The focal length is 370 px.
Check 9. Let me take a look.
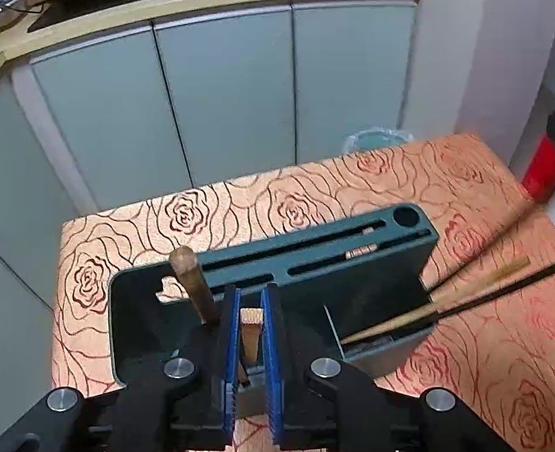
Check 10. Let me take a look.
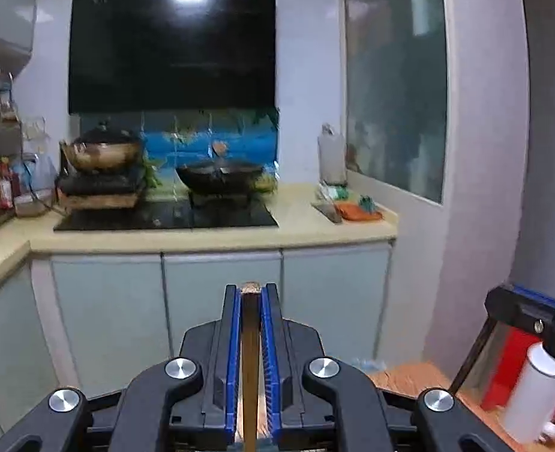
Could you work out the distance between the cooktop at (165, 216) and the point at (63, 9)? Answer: The direct distance between the cooktop at (165, 216) and the point at (63, 9) works out to 1.066 m.
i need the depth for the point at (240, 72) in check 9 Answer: Seen from the camera, the point at (240, 72) in check 9 lies at a depth of 0.964 m.
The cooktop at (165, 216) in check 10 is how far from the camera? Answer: From the lens, the cooktop at (165, 216) in check 10 is about 1.225 m away.
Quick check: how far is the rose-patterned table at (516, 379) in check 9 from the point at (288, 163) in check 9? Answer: Taking depth into account, the rose-patterned table at (516, 379) in check 9 and the point at (288, 163) in check 9 are 1.057 m apart.
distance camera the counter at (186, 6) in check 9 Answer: The counter at (186, 6) in check 9 sits 0.781 m from the camera.
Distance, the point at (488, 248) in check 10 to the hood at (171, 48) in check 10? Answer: The distance of the point at (488, 248) in check 10 from the hood at (171, 48) in check 10 is about 1.325 m.
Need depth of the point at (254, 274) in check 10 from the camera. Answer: The range from the camera to the point at (254, 274) in check 10 is 1.141 m.
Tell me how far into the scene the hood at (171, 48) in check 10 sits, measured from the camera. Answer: The hood at (171, 48) in check 10 has a depth from the camera of 1.284 m.
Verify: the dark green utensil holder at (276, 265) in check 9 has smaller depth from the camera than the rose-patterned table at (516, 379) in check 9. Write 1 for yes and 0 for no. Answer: 1
